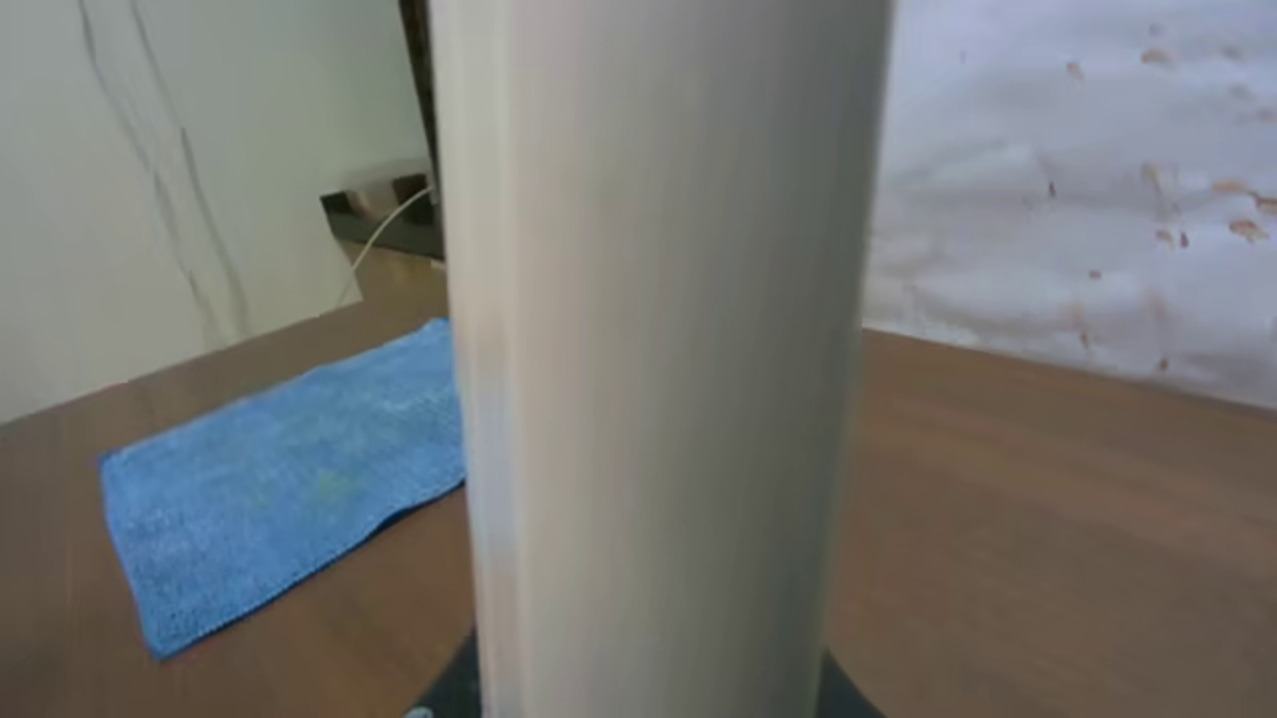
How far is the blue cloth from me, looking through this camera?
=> 41cm
